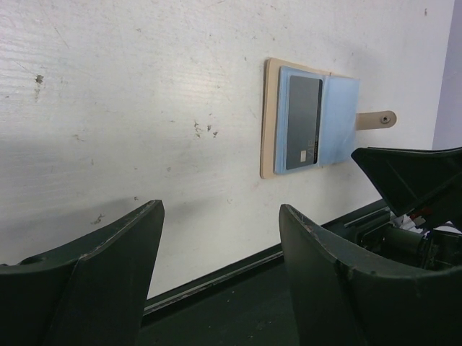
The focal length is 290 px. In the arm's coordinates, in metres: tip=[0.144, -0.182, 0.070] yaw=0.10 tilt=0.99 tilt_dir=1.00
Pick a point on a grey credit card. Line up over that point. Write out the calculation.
Grey credit card: at (305, 90)
Spot straight below the gripper: (162, 190)
Error right in the image ≈ 0.147 m
Error up in the image ≈ 0.077 m
Image right, in the arm's axes = (cos(yaw), sin(yaw)) = (cos(0.10), sin(0.10)) = (0.995, 0.100)
Image up, in the arm's axes = (-sin(yaw), cos(yaw)) = (-0.100, 0.995)
Move = error right × image right + error up × image up = 0.147 × (0.995, 0.100) + 0.077 × (-0.100, 0.995) = (0.139, 0.091) m
Target = tip + move = (0.144, -0.182) + (0.139, 0.091) = (0.283, -0.091) m
Distance to move = √(0.139² + 0.091²) = 0.166 m
Already lined up (within 0.02 m)? 0.166 ≥ 0.02, so no
